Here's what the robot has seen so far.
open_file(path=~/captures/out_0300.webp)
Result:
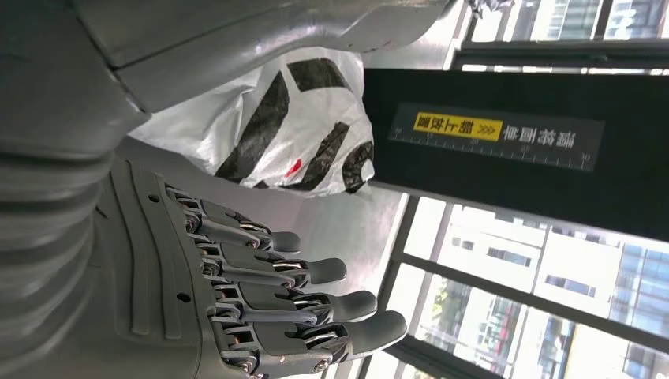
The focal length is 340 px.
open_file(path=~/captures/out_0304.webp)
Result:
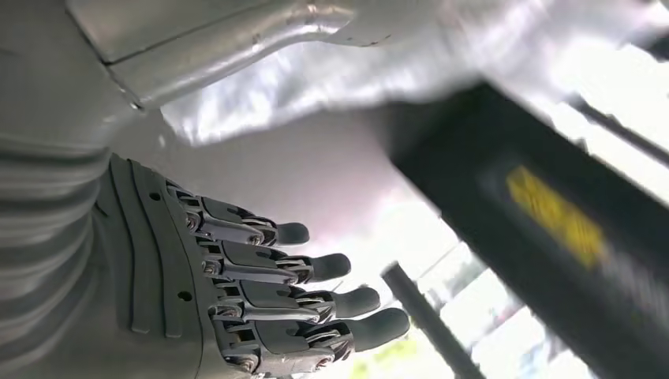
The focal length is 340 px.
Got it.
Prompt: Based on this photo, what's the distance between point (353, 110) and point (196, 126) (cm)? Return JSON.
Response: {"value_cm": 14.1}

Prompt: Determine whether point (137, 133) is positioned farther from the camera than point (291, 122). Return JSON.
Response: {"value": false}

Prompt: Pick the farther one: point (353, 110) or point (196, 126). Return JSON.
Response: {"value": "point (353, 110)"}

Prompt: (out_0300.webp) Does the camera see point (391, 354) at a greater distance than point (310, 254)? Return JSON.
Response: {"value": true}

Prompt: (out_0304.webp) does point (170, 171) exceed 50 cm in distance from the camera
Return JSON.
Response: {"value": false}

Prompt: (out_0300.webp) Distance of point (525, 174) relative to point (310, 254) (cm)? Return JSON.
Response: {"value_cm": 30.7}

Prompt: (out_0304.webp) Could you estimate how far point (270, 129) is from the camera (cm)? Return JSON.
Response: {"value_cm": 27.7}

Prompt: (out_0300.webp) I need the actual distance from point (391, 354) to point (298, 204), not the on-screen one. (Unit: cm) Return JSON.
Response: {"value_cm": 222.9}

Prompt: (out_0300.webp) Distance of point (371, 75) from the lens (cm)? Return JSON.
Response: {"value_cm": 42.8}

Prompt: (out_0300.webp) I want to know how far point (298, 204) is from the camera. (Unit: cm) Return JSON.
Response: {"value_cm": 41.4}

